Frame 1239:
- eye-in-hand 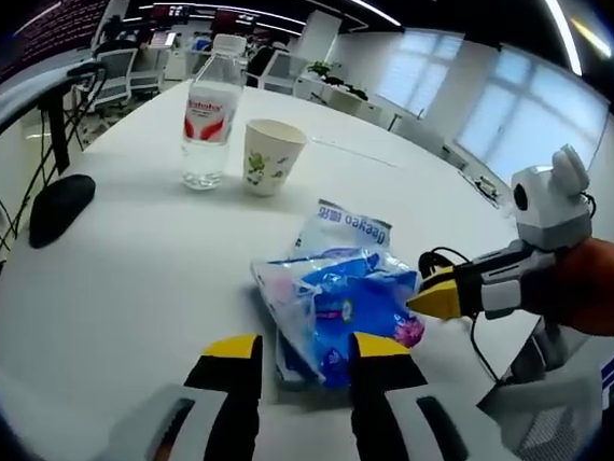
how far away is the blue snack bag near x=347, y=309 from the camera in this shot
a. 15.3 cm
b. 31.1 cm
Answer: a
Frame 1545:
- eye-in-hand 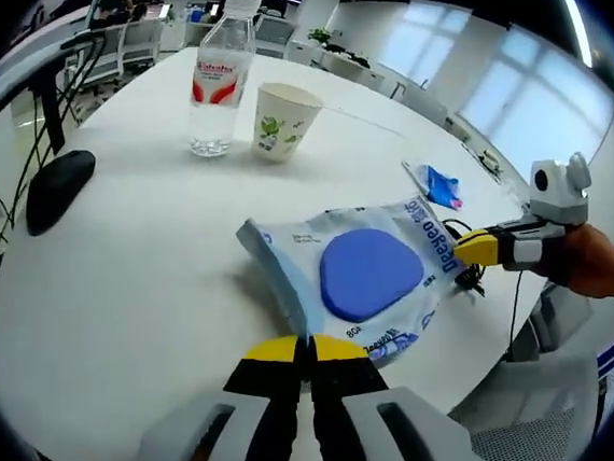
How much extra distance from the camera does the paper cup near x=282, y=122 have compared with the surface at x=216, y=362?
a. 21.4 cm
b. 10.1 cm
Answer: b
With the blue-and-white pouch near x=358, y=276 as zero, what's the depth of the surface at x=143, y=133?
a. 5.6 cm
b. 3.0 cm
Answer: a
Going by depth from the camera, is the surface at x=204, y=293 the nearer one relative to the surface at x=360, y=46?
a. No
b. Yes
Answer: b
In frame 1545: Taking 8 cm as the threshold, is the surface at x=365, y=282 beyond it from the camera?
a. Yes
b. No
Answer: a
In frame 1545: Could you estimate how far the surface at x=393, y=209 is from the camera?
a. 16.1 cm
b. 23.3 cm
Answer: b
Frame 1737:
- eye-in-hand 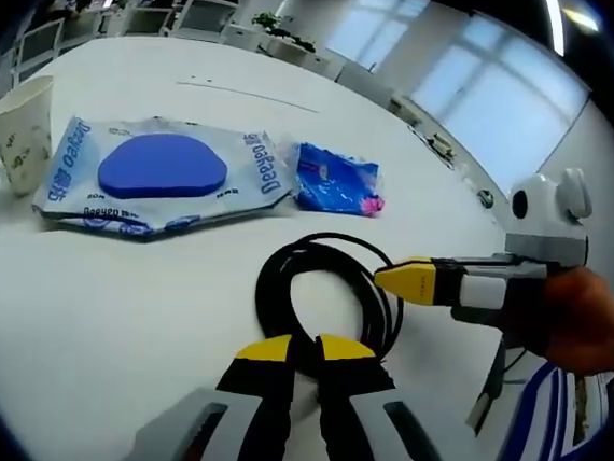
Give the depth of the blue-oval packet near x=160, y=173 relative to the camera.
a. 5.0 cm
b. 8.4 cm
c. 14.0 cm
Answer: c
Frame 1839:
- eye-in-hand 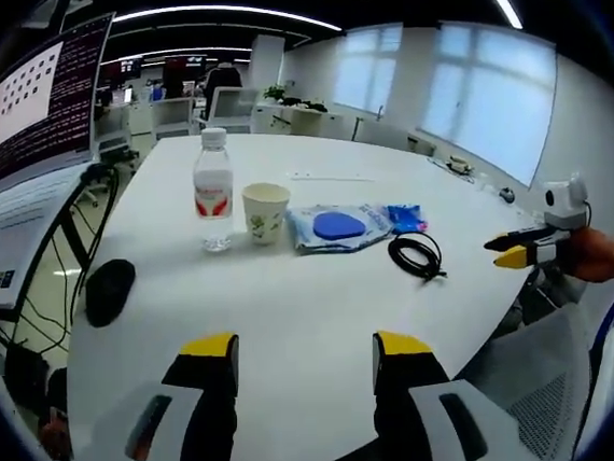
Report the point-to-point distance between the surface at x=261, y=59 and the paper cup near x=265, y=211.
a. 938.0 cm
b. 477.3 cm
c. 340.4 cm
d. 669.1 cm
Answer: d
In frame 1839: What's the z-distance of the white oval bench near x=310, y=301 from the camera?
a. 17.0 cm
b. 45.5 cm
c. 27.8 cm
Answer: c
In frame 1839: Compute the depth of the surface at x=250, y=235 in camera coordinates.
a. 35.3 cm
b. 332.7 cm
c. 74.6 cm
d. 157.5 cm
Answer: a
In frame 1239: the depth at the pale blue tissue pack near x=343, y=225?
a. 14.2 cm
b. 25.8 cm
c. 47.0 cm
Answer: b
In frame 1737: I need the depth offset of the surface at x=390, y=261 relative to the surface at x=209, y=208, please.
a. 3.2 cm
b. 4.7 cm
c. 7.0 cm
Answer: c
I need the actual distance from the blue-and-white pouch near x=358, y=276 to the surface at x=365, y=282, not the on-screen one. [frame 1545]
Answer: 0.7 cm
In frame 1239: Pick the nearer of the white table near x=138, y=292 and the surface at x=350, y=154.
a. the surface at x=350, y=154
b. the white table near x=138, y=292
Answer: b
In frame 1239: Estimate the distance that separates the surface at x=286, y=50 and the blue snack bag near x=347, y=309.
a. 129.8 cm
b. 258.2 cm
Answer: b
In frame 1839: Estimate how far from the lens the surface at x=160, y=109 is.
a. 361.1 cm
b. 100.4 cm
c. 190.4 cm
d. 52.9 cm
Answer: c
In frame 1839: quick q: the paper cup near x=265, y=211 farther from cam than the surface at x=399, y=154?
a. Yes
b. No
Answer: b
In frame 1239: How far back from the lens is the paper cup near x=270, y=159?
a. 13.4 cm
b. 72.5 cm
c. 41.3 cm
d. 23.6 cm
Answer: d
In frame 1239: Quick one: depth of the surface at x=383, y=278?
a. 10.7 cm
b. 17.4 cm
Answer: b
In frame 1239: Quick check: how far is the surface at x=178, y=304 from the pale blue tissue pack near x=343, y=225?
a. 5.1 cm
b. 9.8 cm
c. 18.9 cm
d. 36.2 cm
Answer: c
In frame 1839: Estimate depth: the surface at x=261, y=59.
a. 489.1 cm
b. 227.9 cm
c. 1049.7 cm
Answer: a
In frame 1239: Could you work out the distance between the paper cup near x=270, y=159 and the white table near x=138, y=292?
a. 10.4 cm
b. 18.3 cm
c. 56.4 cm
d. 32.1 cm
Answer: b
